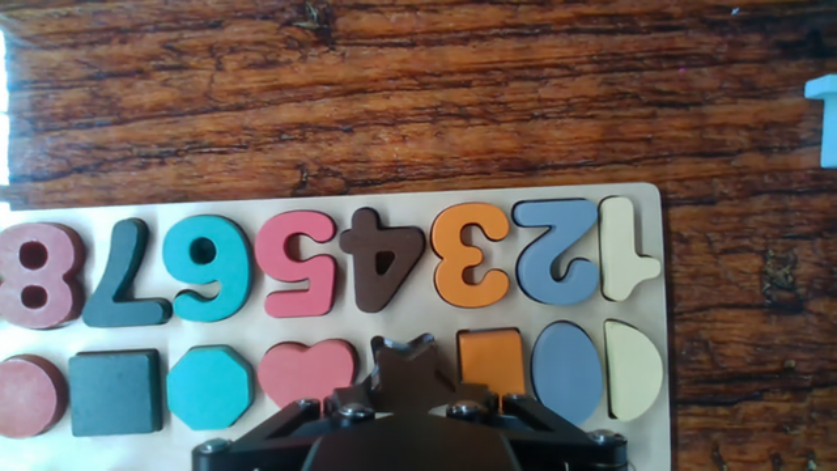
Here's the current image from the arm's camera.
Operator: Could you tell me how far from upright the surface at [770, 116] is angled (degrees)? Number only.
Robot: 90
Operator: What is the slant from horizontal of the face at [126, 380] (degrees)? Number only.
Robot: 1
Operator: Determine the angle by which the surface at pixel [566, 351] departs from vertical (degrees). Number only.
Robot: 86
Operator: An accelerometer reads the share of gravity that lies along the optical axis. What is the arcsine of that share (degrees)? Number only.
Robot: 87
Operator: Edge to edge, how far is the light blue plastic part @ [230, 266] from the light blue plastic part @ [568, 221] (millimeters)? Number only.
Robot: 111
